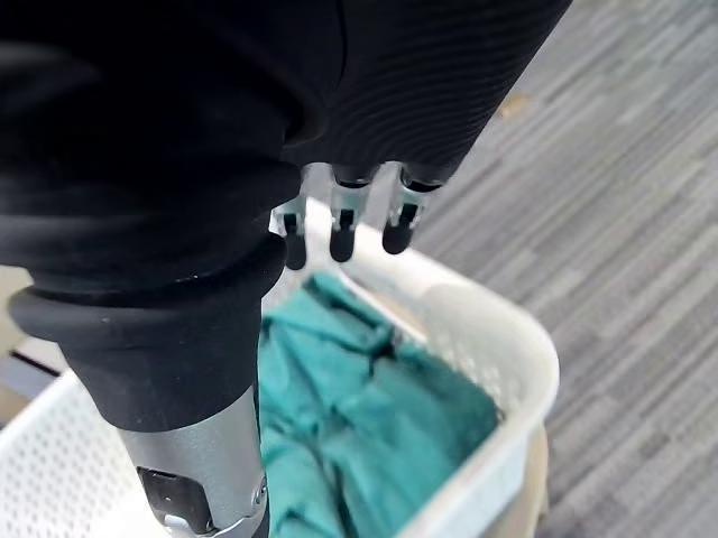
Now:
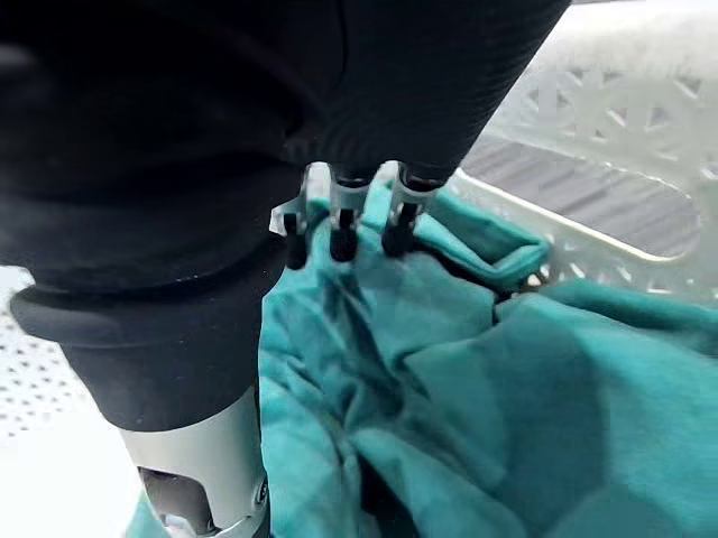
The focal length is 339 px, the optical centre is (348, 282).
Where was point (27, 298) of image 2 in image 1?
on the gripper
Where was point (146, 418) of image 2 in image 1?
on the gripper
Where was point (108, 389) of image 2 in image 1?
on the gripper
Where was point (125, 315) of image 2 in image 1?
on the gripper
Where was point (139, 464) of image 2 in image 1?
on the gripper
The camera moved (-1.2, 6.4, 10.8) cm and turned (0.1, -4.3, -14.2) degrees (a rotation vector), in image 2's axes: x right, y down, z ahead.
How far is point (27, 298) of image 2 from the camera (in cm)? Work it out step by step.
In image 1: it moves with the camera, so can't triangulate
Depth: about 6.1 cm
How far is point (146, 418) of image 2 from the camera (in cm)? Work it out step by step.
In image 1: it moves with the camera, so can't triangulate
Depth: about 7.5 cm
